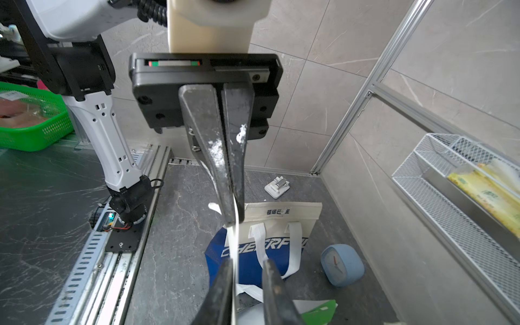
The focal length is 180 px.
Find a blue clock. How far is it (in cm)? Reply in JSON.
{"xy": [344, 267], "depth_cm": 48.5}
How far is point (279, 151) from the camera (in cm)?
86.6
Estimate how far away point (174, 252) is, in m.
0.484
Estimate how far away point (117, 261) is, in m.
0.439
